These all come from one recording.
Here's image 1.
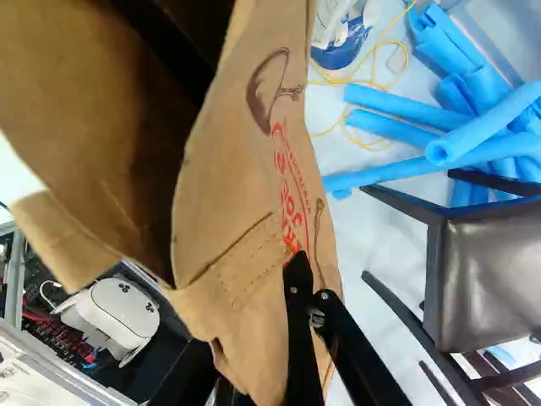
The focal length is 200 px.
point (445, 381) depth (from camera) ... 1.156 metres.
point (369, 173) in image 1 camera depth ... 0.685 metres.
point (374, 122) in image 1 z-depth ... 0.682 metres.
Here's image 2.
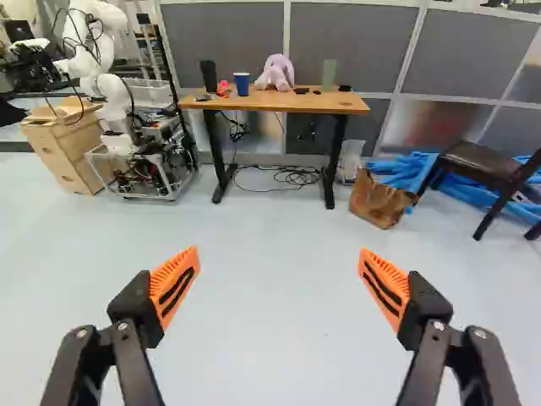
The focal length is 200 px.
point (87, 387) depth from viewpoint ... 0.086 metres.
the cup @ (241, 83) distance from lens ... 1.153 metres.
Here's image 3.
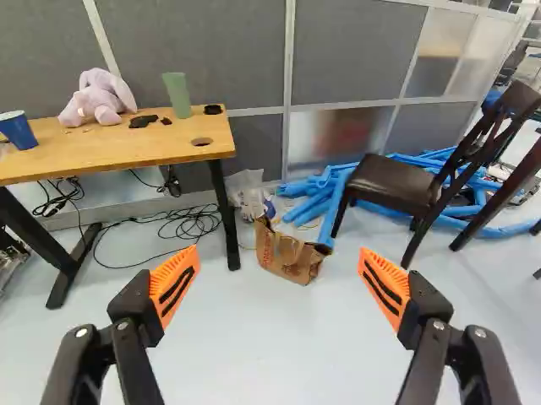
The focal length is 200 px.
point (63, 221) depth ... 1.280 metres.
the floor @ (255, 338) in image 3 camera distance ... 0.861 metres.
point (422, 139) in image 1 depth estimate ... 0.684 metres.
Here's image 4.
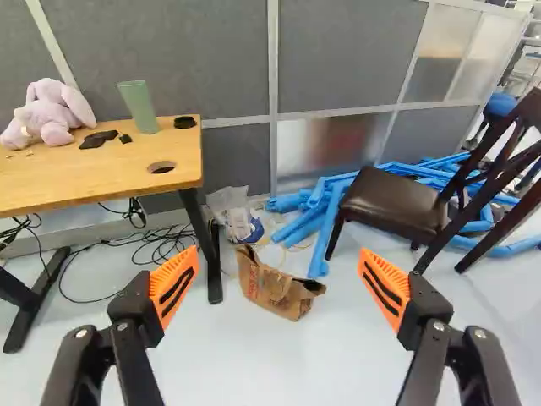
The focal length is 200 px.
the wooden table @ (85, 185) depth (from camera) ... 0.514 metres.
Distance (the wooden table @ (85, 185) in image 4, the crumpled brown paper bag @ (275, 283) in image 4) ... 0.680 metres.
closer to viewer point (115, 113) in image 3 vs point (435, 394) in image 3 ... Point (435, 394) in image 3.
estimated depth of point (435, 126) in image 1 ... 0.656 metres.
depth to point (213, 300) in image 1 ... 0.070 metres.
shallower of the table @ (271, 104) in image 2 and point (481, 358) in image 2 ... Point (481, 358) in image 2.
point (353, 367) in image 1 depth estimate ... 0.089 metres.
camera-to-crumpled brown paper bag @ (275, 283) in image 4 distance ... 0.815 metres.
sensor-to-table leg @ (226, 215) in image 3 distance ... 1.095 metres.
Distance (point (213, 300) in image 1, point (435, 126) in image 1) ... 0.857 metres.
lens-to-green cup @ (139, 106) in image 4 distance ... 0.702 metres.
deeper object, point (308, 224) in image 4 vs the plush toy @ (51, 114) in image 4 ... Point (308, 224) in image 4.
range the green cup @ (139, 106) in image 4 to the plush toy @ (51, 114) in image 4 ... 0.310 metres.
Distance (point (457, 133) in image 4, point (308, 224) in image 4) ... 1.506 metres.
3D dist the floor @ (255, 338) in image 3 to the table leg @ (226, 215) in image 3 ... 0.602 metres.
